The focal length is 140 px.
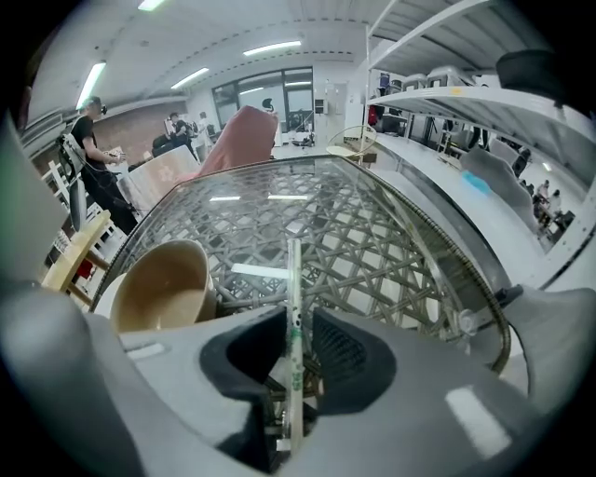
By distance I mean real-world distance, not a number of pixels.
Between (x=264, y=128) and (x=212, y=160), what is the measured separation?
0.323m

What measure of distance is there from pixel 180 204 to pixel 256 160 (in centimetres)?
57.6

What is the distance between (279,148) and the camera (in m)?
3.931

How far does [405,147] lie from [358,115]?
11.852 feet

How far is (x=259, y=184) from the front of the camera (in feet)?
1.044

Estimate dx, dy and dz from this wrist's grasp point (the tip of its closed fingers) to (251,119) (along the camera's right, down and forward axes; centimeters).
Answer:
(-21.7, -59.7, 40.8)

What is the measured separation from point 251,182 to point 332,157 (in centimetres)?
28.9

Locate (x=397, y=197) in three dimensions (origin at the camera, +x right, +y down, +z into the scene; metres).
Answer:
(0.194, -0.081, 0.242)

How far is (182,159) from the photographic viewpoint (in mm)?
1218

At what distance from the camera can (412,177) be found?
4.636ft

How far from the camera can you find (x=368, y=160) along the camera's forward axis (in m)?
2.454

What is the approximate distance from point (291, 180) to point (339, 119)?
14.770ft

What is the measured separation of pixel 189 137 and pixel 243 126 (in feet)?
15.570

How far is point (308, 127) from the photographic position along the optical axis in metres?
3.862

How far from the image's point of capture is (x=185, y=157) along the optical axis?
125.5 cm

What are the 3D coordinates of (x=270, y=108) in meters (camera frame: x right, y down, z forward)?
(-0.530, -2.286, 1.932)

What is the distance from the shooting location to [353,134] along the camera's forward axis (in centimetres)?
342.4

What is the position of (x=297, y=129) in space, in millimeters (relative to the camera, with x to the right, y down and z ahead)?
(-96, -3593, 3958)

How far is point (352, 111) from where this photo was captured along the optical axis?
9.854 feet
